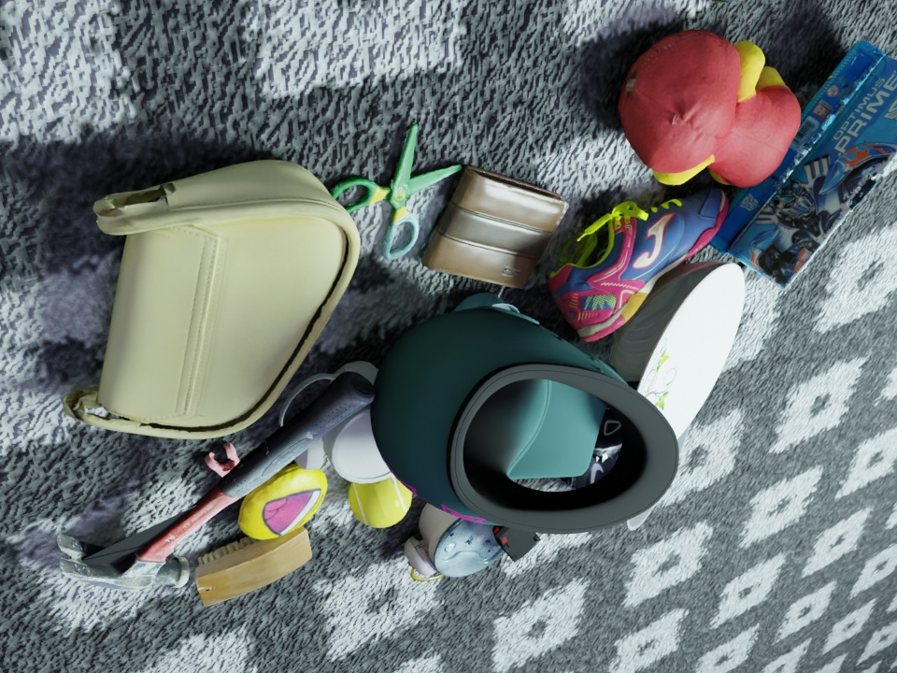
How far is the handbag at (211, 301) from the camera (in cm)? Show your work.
Edges: (98, 228), (357, 228)
True size across the line of sight ~ 19.7 cm
Size in the image = 357 - 98 = 259 px
Focal length ~ 860 px
Depth = focal length * true size / size in the image = 860 * 19.7 / 259 = 65.4 cm
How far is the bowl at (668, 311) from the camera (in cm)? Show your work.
Edges: (608, 355), (744, 281)
True size across the line of sight ~ 17.1 cm
Size in the image = sqrt((744 - 608)**2 + (355 - 281)**2) = 155 px
Depth = focal length * true size / size in the image = 860 * 17.1 / 155 = 94.9 cm
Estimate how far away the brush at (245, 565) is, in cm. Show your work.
Edges: (196, 584), (310, 541)
True size across the line of sight ~ 12.3 cm
Size in the image = sqrt((310 - 196)**2 + (584 - 541)**2) = 122 px
Depth = focal length * true size / size in the image = 860 * 12.3 / 122 = 86.7 cm
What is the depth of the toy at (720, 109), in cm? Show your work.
Edges: (618, 109), (800, 109)
True size across the line of sight ~ 16.9 cm
Size in the image = 800 - 618 = 182 px
Depth = focal length * true size / size in the image = 860 * 16.9 / 182 = 79.9 cm
